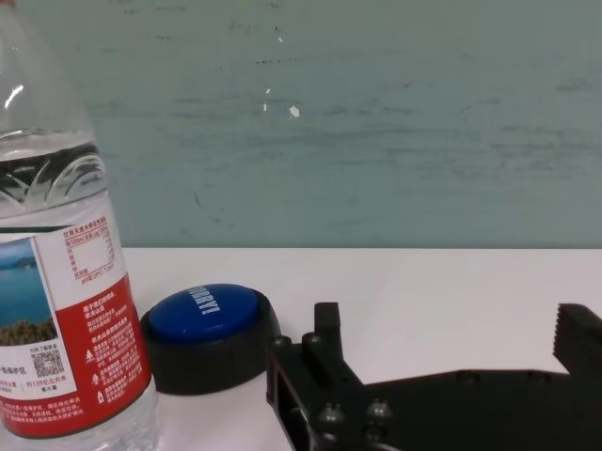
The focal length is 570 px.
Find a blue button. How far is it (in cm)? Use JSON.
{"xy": [205, 314], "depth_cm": 32.2}
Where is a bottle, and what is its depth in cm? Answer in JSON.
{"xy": [78, 387], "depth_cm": 22.6}
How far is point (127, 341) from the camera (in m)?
0.24
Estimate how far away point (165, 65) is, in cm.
50.1
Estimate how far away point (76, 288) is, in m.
0.22
